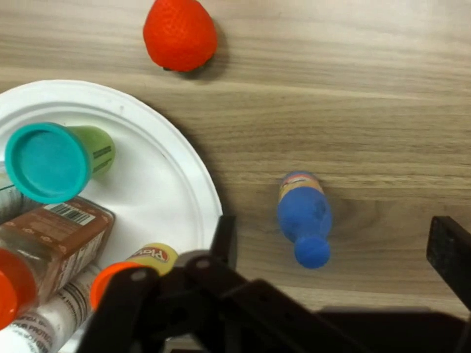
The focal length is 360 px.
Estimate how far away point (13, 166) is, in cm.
22.3
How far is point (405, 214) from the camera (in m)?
0.274
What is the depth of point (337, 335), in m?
0.076
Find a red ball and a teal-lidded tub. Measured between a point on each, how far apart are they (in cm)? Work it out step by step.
Red ball: pixel (180, 36), depth ≈ 21.3 cm
Teal-lidded tub: pixel (48, 162), depth ≈ 22.7 cm
Offset across the image ≈ 11.4 cm
Depth offset = 22.7 - 21.3 = 1.4 cm
Distance = √(offset across the image² + depth offset²) = √(11.4² + 1.4²) = 11.5 cm
